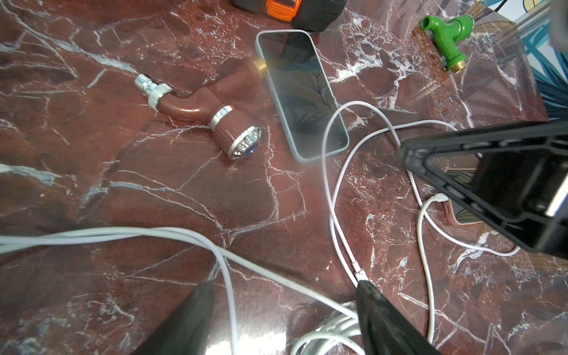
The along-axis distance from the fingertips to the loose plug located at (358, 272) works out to 8.0 cm.
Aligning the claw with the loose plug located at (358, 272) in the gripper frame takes 7.8 cm to the right and 8.8 cm down.
